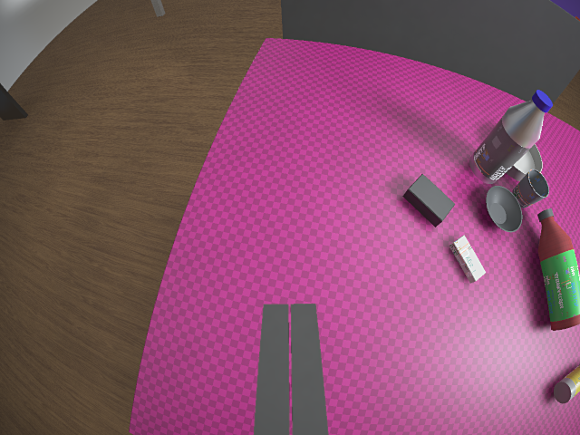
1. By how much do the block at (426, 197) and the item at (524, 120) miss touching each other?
10.0 centimeters
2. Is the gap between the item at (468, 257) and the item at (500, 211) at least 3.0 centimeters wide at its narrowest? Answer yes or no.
yes
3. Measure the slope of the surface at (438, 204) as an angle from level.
0°
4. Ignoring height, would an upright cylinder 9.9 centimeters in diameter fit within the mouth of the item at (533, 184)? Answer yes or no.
no
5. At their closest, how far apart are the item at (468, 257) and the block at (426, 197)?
3.3 centimeters
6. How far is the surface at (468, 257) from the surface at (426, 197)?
10.4 centimeters
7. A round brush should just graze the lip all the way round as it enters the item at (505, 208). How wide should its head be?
7.7 centimeters
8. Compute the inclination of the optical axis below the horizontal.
67°
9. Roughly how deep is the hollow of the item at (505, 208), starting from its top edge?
2.0 centimeters
